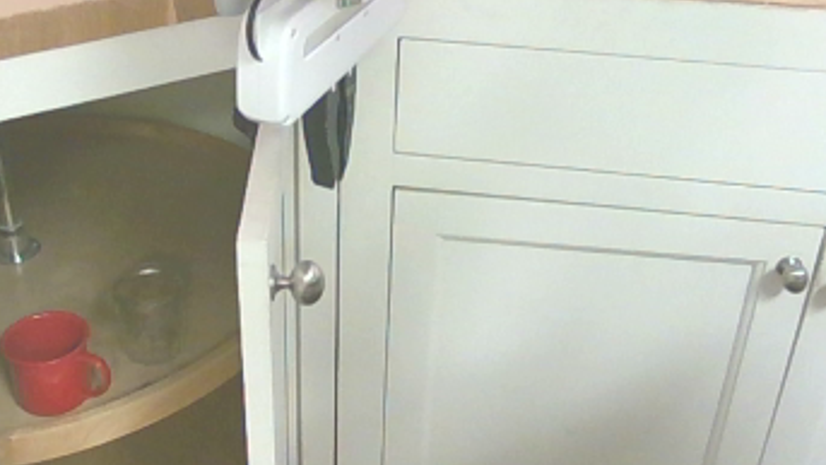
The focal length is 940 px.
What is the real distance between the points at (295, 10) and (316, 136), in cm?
13.7
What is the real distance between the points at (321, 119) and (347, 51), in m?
0.054
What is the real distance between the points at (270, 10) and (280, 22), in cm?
1.2
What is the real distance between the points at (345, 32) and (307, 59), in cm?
5.3
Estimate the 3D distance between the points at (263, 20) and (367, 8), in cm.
11.9
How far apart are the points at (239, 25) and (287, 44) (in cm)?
3.2
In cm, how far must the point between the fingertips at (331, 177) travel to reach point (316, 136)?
4.9
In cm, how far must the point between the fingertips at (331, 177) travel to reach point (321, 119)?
6.6
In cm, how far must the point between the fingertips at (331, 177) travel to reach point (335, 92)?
8.3
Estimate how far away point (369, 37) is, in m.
0.680
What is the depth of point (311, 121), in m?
0.681
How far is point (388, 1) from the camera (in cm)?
69.6
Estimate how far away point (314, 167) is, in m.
0.713
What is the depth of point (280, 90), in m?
0.580
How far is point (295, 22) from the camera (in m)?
0.574
